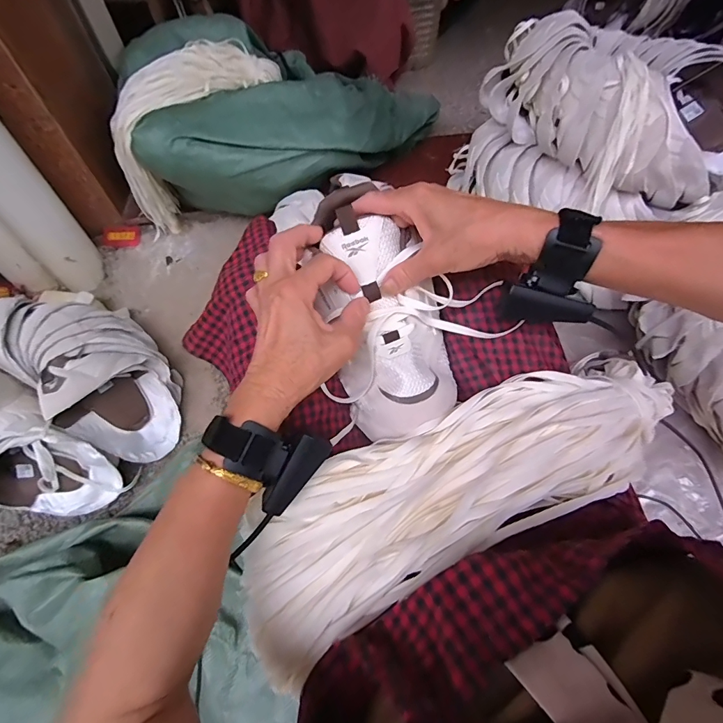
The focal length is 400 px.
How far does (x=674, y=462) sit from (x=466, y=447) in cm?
62.7

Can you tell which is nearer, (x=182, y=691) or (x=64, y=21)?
(x=182, y=691)

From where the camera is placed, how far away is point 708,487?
27.64 inches

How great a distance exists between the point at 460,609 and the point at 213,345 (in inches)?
12.99

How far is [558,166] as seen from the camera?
687 mm

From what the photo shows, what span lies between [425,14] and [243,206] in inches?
33.25

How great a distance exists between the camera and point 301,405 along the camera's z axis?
1.204 ft

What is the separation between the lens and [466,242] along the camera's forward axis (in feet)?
1.004

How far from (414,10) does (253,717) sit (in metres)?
1.625

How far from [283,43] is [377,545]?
4.202ft

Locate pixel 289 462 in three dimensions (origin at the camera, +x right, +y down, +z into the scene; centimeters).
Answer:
(-5.7, 7.9, 31.3)

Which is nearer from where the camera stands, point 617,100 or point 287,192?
point 617,100

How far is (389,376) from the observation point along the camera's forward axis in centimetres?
36.4

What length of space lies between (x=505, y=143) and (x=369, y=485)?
662 millimetres

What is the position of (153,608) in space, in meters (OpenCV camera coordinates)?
(-0.122, 0.145, 0.234)

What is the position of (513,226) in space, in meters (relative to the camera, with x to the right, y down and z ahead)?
(0.112, -0.099, 0.292)

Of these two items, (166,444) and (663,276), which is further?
(166,444)

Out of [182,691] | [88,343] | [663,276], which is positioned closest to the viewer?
[182,691]

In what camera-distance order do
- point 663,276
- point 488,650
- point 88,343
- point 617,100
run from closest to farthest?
1. point 488,650
2. point 663,276
3. point 617,100
4. point 88,343

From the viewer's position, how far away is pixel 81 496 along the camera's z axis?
2.469ft

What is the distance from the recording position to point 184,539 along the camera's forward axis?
9.69 inches

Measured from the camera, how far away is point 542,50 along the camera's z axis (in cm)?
66.3

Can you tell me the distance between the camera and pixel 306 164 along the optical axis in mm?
837
